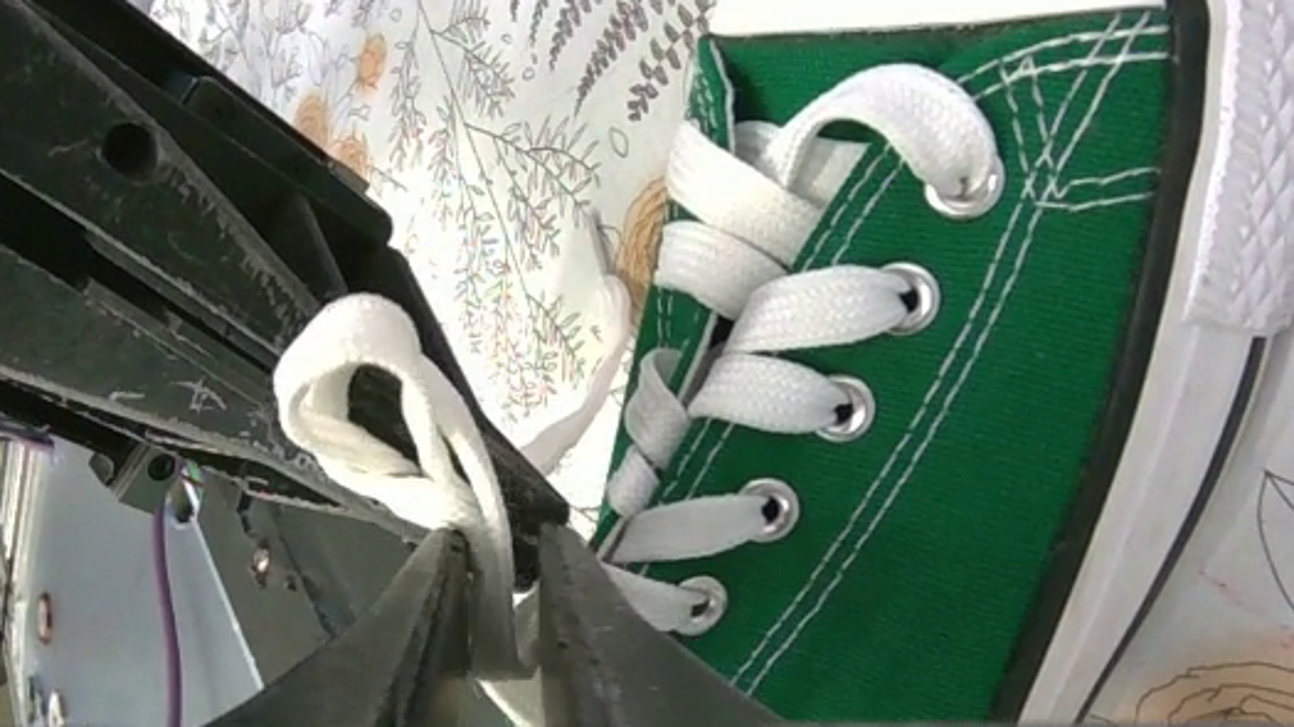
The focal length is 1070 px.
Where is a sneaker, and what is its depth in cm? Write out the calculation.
Pixel: (972, 292)
Opposite edges: (671, 197), (1290, 317)
Size in pixels = √((1290 − 671)² + (317 − 197)²) = 631 px
True size ≈ 8.2 cm
Distance from the camera = focal length × true size ÷ size in pixels = 1070 × 8.2 ÷ 631 = 13.9 cm
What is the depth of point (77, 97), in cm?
14.7
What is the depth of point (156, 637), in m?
0.56
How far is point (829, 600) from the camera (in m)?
0.15
